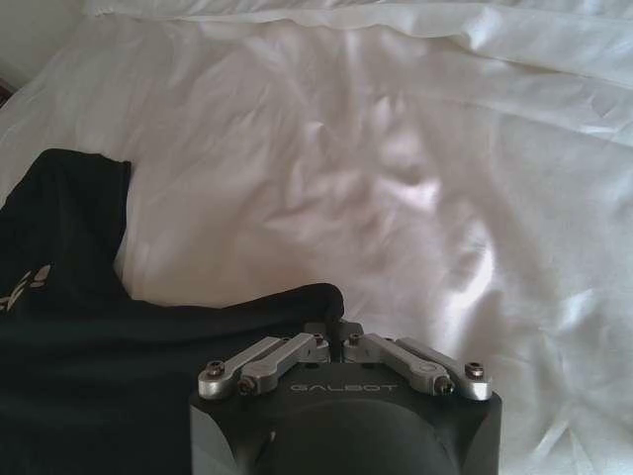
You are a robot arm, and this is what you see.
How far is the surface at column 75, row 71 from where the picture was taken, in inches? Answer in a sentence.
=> From where the picture was taken, the surface at column 75, row 71 is about 33.9 in away.
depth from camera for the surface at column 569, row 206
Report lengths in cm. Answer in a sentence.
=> Along the camera's viewing axis, the surface at column 569, row 206 is 19.9 cm out.
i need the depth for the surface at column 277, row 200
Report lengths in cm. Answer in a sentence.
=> Seen from the camera, the surface at column 277, row 200 lies at a depth of 30.4 cm.
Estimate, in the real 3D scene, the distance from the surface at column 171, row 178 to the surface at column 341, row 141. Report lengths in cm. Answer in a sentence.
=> The estimated distance from the surface at column 341, row 141 to the surface at column 171, row 178 is 17.4 cm.
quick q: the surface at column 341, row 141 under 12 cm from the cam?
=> no
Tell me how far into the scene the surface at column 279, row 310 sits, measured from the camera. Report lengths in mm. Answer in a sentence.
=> The estimated depth of the surface at column 279, row 310 from the camera is 247 mm.
